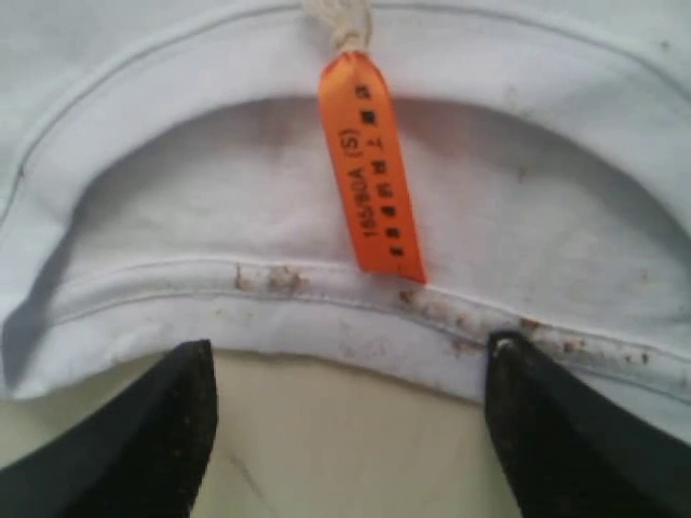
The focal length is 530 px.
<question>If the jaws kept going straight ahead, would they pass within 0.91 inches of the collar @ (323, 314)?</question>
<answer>yes</answer>
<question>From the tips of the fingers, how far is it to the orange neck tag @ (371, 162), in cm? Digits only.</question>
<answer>4.9</answer>
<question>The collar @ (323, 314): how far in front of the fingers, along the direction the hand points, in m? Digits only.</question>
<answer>0.010</answer>
